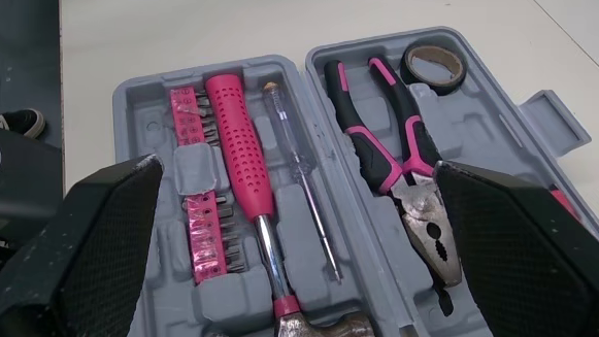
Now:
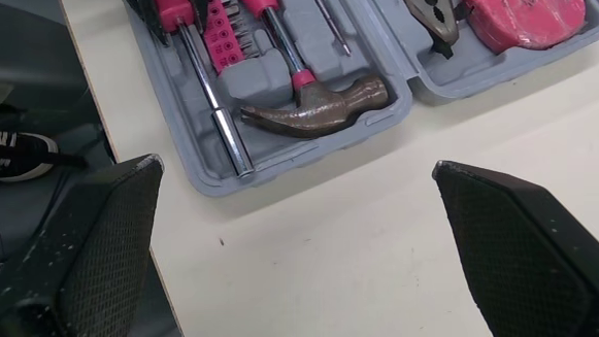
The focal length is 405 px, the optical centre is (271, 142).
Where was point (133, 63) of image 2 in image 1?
hidden
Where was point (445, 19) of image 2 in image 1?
[448, 256]
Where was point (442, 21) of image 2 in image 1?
[445, 258]
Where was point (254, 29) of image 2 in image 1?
[244, 236]
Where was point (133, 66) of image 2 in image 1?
hidden
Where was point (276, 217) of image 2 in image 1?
out of view
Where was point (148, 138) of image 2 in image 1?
out of view
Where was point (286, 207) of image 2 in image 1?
out of view
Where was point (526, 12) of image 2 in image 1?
hidden
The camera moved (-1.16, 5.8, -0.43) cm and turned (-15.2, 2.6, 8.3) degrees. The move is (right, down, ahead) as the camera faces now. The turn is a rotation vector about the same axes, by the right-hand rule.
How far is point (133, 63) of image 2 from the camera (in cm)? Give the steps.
Same point in image 1: hidden, so can't triangulate
Depth ≈ 23.5 cm
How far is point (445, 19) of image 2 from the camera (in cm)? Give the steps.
Same point in image 1: (448, 256)
Lens distortion: small
With the camera's turn undone = (448, 256) rotated by (15.2, -2.6, -8.3) degrees = (428, 121)
Disparity in y = 121 - 19 = 102 px
Pixels from centre = 121 - 142 = -21 px
Depth = (focal length × move down - pixels from centre × move ahead) / disparity = (405 × 5.8 - (-21) × (-0.43)) / 102 = (2349 - 9.03) / 102 = 2339.97 / 102 = 22.9 cm
